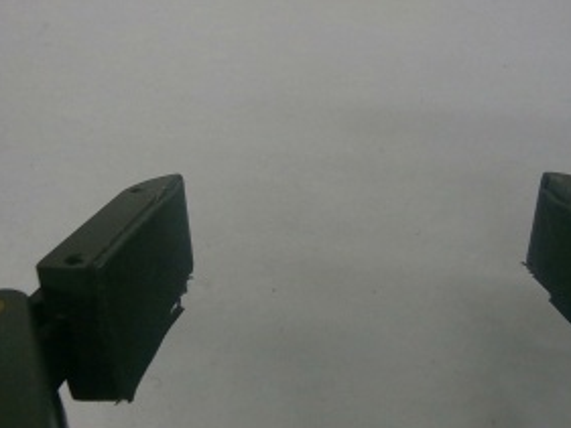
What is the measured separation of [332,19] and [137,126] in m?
0.090

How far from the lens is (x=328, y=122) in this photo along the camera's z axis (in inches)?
6.12

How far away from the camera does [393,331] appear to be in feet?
0.386

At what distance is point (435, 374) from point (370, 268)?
0.033 m

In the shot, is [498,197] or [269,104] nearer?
[498,197]

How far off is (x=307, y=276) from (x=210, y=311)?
0.029m

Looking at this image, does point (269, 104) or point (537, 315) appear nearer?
point (537, 315)

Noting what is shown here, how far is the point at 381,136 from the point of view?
149mm

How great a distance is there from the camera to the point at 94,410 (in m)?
0.121

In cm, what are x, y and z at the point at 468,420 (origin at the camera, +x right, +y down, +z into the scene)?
(4.5, 5.1, 10.5)

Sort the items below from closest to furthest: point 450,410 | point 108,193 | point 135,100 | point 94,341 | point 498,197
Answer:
point 94,341 → point 450,410 → point 498,197 → point 108,193 → point 135,100

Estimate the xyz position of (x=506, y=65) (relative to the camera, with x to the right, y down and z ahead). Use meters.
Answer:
(0.083, -0.055, 0.155)

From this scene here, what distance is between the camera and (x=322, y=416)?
0.111 metres

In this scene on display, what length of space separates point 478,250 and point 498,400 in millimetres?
41

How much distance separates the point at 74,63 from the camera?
0.190 metres

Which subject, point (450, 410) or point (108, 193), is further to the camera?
point (108, 193)

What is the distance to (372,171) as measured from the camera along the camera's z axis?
0.469 feet

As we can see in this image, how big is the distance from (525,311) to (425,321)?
0.027 metres

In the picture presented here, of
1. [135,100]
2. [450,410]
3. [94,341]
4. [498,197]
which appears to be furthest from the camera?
[135,100]

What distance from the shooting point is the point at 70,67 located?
0.189 m

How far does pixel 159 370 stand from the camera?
0.123 metres

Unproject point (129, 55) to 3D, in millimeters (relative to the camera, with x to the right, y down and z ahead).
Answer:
(-64, -66, 188)

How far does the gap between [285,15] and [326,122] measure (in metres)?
0.063
